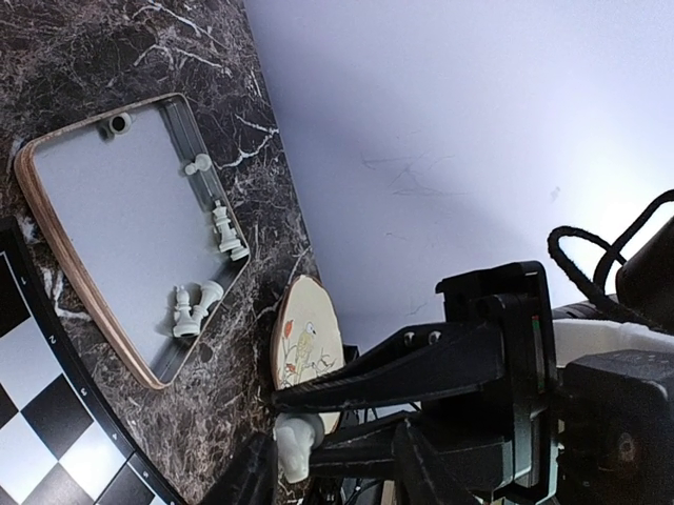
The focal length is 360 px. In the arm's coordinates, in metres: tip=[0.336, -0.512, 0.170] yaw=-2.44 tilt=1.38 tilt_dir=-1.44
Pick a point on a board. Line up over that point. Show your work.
Board: at (68, 452)
Going straight down, the gripper lands at: (336, 445)
Gap right in the picture ≈ 0.002 m
Gap up in the picture ≈ -0.018 m
Picture right, in the arm's axes = (cos(yaw), sin(yaw)) = (cos(-2.44), sin(-2.44)) = (-0.764, -0.645)
Picture up, in the arm's axes = (-sin(yaw), cos(yaw)) = (0.645, -0.764)
Move = gap right * picture right + gap up * picture up = 0.002 * (-0.764, -0.645) + (-0.018) * (0.645, -0.764) = (-0.013, 0.012) m
Target = tip + move = (0.336, -0.512) + (-0.013, 0.012) = (0.323, -0.500) m
Distance to move = sqrt((-0.013)^2 + 0.012^2) = 0.018 m
Lined up already (within 0.02 m)? 0.018 < 0.02, so yes
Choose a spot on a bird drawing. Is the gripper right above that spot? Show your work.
Bird drawing: at (305, 342)
Going straight down, the gripper lands at: (336, 445)
Gap right in the picture ≈ 0.287 m (measured parallel to the ground, though from here the point appears left of the landing spot)
Gap up in the picture ≈ 0.132 m
Picture right, in the arm's axes = (cos(yaw), sin(yaw)) = (cos(-2.44), sin(-2.44)) = (-0.764, -0.645)
Picture up, in the arm's axes = (-sin(yaw), cos(yaw)) = (0.645, -0.764)
Move = gap right * picture right + gap up * picture up = 0.287 * (-0.764, -0.645) + 0.132 * (0.645, -0.764) = (-0.134, -0.286) m
Target = tip + move = (0.336, -0.512) + (-0.134, -0.286) = (0.202, -0.798) m
Distance to move = sqrt((-0.134)^2 + (-0.286)^2) = 0.316 m
Lined up (within 0.02 m)? 0.316 >= 0.02, so no
